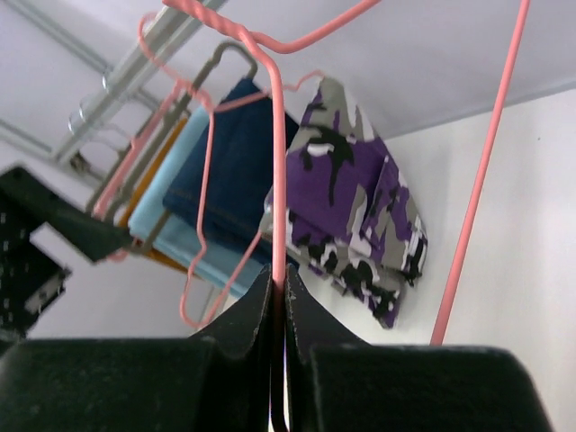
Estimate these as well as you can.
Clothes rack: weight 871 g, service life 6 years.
which is nearer, the patterned trousers located at (342, 180) or point (501, 53)
Answer in JSON. -> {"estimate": "patterned trousers located at (342, 180)"}
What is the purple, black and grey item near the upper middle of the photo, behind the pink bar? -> It is a piece of patterned clothing hanging up.
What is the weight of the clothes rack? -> 871 g
What's the distance from my viewpoint to point (489, 106), in millimetres? Answer in JSON. -> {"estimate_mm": 654}
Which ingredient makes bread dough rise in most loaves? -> Yeast
Depth to point (538, 374), please. [millimetres] Answer in JSON. -> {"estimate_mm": 407}
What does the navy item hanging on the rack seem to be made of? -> Fabric
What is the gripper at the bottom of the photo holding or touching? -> It is holding a pink hanger.
Of the two, point (77, 292) and point (459, 239), which is closest to the camera? Answer in JSON. -> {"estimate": "point (459, 239)"}
